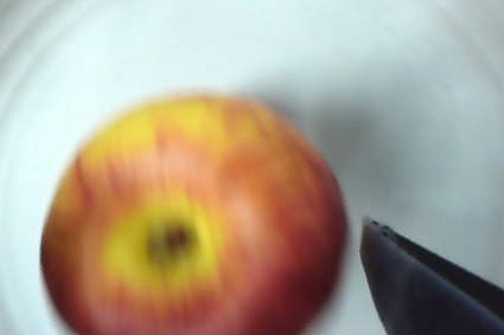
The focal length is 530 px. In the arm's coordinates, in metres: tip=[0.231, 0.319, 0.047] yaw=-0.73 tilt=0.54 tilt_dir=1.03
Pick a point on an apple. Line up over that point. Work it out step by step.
Apple: pixel (195, 233)
Spot straight below the gripper: (189, 231)
Error right in the image: about 0.005 m
Error up in the image: about 0.000 m
Image right, in the arm's axes = (cos(yaw), sin(yaw)) = (cos(-0.73), sin(-0.73)) = (0.745, -0.667)
Image up, in the arm's axes = (-sin(yaw), cos(yaw)) = (0.667, 0.745)
Move = error right * image right + error up * image up = 0.005 * (0.745, -0.667) + 0.000 * (0.667, 0.745) = (0.004, -0.003) m
New position = tip + move = (0.231, 0.319) + (0.004, -0.003) = (0.235, 0.316) m
Distance to move = sqrt(0.004^2 + (-0.003)^2) = 0.005 m
Already lined up (within 0.02 m)? 0.005 < 0.02, so yes
